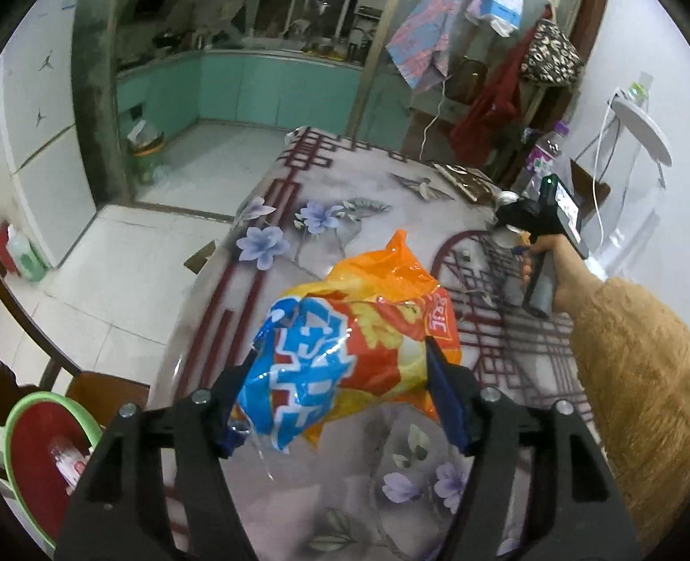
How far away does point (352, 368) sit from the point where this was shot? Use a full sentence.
The range from the camera to point (352, 368) is 8.8 centimeters.

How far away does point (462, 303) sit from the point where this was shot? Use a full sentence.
The range from the camera to point (462, 303) is 31.4 centimeters.

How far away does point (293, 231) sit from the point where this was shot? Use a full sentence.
The range from the camera to point (293, 231) is 31.9 centimeters.

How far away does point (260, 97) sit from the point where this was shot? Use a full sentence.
The range from the camera to point (260, 97) is 197.1 centimeters.

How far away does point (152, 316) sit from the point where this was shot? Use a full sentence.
The range from the camera to point (152, 316) is 91.5 centimeters.

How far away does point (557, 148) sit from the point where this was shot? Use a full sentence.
The range from the camera to point (557, 148) is 35.9 centimeters.

